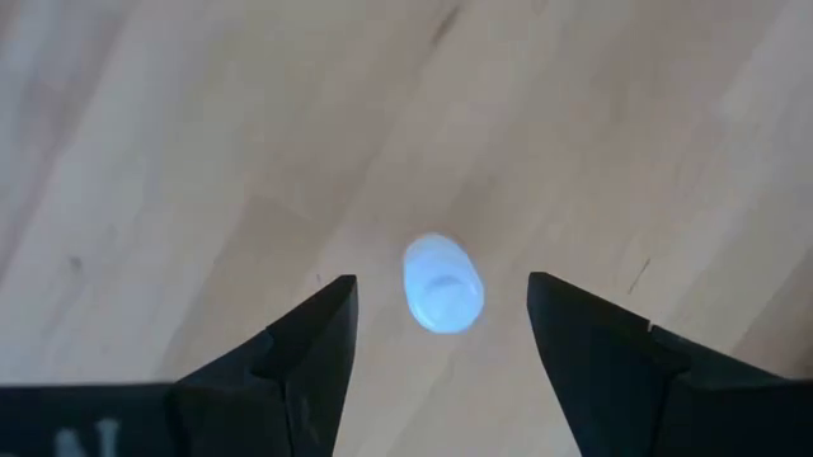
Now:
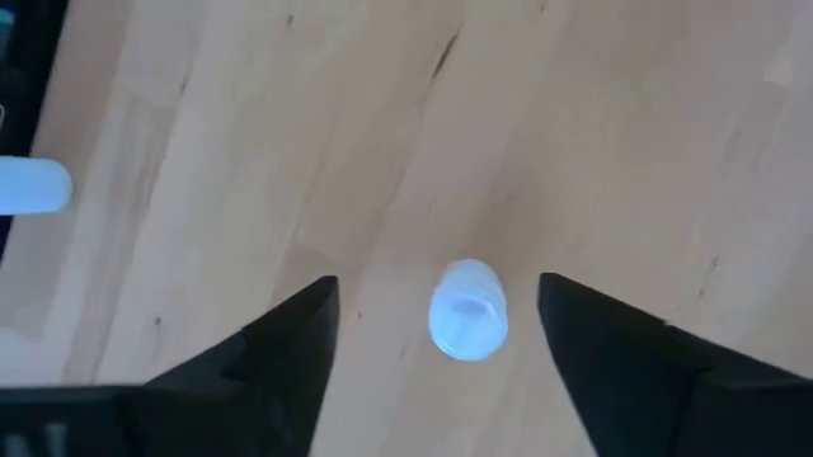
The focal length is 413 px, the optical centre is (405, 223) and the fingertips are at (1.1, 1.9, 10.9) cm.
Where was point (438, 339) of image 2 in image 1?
[418, 313]
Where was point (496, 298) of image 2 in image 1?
[471, 275]
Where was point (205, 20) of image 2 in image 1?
out of view
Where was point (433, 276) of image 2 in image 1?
[401, 245]
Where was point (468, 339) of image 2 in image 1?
[448, 313]
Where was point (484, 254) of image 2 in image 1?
[453, 230]
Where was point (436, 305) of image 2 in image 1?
[411, 278]
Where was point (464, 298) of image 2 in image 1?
[442, 274]
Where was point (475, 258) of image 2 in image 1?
[445, 234]
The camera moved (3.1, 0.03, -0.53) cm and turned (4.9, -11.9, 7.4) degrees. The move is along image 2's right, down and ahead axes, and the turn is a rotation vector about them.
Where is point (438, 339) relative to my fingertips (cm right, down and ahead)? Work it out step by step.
In image 1: (418, 313)
Lens distortion: small
With the camera's turn undone = (418, 313) rotated by (-4.9, 11.9, -7.4) degrees = (522, 346)
Shift in x = 522 − 438 = 84 px
Pixels from centre = 522 − 405 = 117 px
Depth = (focal length × move right − pixels from centre × move ahead) ÷ shift = (413 × 3.1 − 117 × (-0.53)) ÷ 84 = (1280.3 − (-62.01)) ÷ 84 = 1342.31 ÷ 84 = 16.0 cm
Right of the camera = (x − centre x) × depth ÷ focal length = (438 − 405) × 16.0 ÷ 413 = 1.3 cm
Down from the camera = (y − centre y) × depth ÷ focal length = (339 − 223) × 16.0 ÷ 413 = 4.5 cm
Offset = (right, down, depth) − fingertips = (1.3, 4.5, 16.0) − (1.1, 1.9, 10.9) = (0.2, 2.6, 5.1) cm
Between the fingers? no
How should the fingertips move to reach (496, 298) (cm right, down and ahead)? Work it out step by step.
In image 1: (471, 275)
Lens distortion: small
With the camera's turn undone = (471, 275) rotated by (-4.9, 11.9, -7.4) degrees = (574, 300)
Shift in x = 574 − 496 = 78 px
Pixels from centre = 574 − 405 = 169 px
Depth = (focal length × move right − pixels from centre × move ahead) ÷ shift = (413 × 3.1 − 169 × (-0.53)) ÷ 78 = (1280.3 − (-89.57)) ÷ 78 = 1369.87 ÷ 78 = 17.6 cm
Right of the camera = (x − centre x) × depth ÷ focal length = (496 − 405) × 17.6 ÷ 413 = 3.9 cm
Down from the camera = (y − centre y) × depth ÷ focal length = (298 − 223) × 17.6 ÷ 413 = 3.2 cm
Offset = (right, down, depth) − fingertips = (3.9, 3.2, 17.6) − (1.1, 1.9, 10.9) = (2.8, 1.3, 6.7) cm
Between the fingers? no
